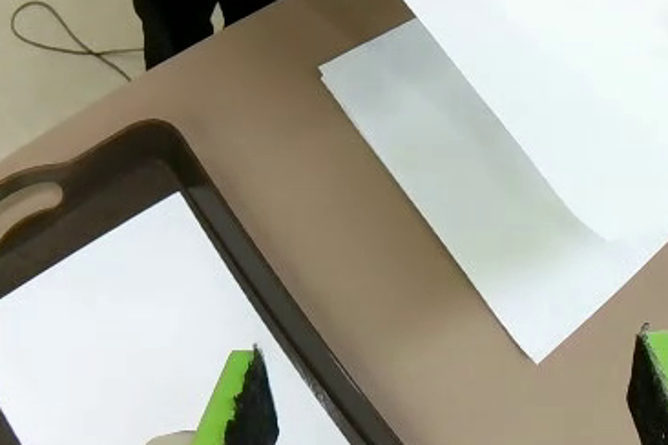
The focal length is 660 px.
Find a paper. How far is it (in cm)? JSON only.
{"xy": [533, 261], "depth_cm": 53.5}
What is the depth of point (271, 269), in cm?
46.3
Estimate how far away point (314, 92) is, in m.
0.546
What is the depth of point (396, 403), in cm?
47.1
